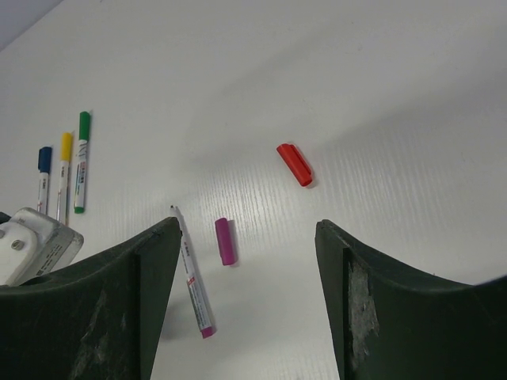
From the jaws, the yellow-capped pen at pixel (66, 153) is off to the left as seen in the photo.
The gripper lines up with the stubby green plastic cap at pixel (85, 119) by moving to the left.
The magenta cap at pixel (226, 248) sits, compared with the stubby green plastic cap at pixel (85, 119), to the right in the photo.
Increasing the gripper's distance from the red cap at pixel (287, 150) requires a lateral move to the left.
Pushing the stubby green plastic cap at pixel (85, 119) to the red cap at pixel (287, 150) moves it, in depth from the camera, closer
